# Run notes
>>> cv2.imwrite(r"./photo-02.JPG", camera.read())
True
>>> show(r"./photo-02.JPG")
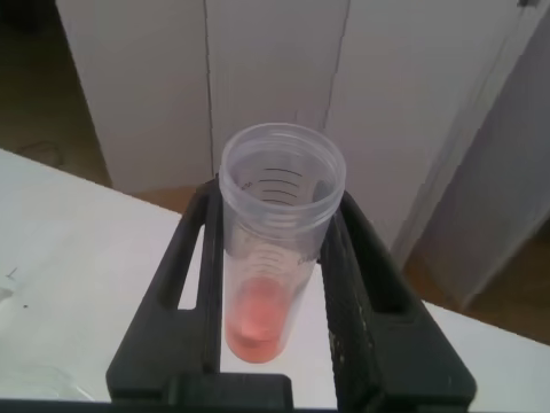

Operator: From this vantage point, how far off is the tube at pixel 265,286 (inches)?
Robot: Measured from the camera, the tube at pixel 265,286 is 4.8 in away.
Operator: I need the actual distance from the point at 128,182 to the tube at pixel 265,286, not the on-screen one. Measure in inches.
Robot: As the crow flies, the point at 128,182 to the tube at pixel 265,286 is 56.7 in.
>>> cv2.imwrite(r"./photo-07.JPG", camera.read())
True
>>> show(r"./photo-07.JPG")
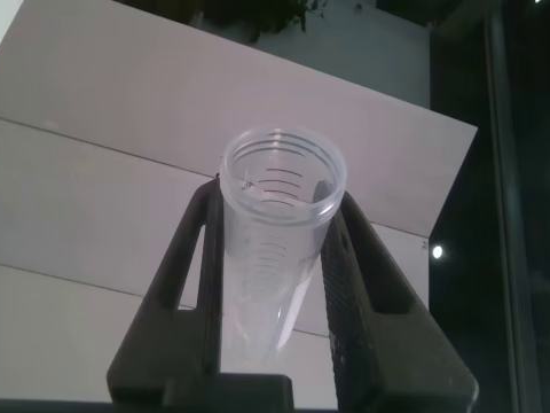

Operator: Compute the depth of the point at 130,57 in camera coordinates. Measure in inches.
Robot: Seen from the camera, the point at 130,57 lies at a depth of 40.0 in.
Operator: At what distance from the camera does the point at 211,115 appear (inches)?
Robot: The photo places the point at 211,115 at a depth of 43.1 in.
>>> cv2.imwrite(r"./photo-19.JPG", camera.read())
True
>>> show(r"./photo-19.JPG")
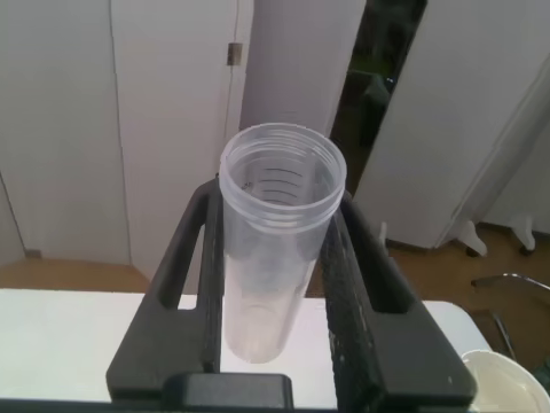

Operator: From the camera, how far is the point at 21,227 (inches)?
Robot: The point at 21,227 sits 49.2 in from the camera.
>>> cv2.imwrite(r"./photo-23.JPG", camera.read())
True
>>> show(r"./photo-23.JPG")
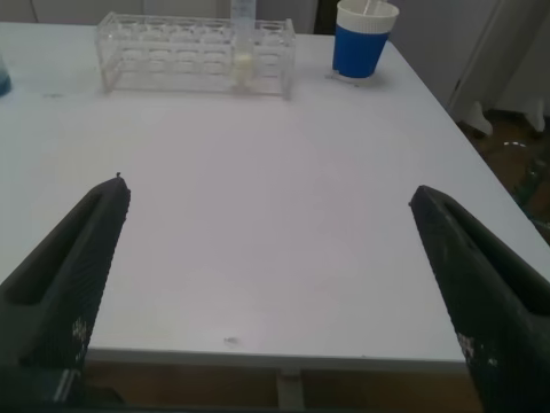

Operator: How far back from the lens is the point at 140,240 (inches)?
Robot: The range from the camera to the point at 140,240 is 11.4 in.
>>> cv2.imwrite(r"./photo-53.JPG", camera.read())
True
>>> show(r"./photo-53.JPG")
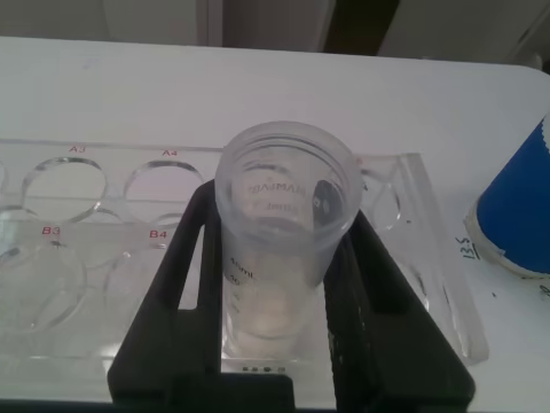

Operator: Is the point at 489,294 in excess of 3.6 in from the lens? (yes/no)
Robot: Yes
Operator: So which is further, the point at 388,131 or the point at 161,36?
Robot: Seen from the camera, of the point at 388,131 and the point at 161,36 the further one is the point at 161,36.
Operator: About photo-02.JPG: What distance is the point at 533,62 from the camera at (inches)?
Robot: The camera is separated from the point at 533,62 by 31.3 in.
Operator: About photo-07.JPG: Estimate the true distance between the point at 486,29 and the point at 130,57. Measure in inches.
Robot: The point at 130,57 lies at a distance from the point at 486,29 of about 126.8 in.
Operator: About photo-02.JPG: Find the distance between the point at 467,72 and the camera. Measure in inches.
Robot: The point at 467,72 has a depth from the camera of 26.3 in.
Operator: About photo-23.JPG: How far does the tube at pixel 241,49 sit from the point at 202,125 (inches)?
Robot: The distance of the point at 202,125 from the tube at pixel 241,49 is about 4.5 in.
